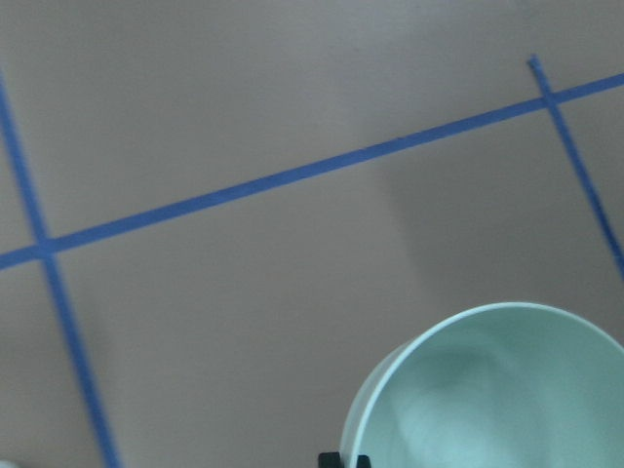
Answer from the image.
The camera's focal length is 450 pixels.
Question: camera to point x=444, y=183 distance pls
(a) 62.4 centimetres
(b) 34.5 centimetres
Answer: b

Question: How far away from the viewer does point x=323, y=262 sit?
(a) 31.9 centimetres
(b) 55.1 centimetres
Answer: a

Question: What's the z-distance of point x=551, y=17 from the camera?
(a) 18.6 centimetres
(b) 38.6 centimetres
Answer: b

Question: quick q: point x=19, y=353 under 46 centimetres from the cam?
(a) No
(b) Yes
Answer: b

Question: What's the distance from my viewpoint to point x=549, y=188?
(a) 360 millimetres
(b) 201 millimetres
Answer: a

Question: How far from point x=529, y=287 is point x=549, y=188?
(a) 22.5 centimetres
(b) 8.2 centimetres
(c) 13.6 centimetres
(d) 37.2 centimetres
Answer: b

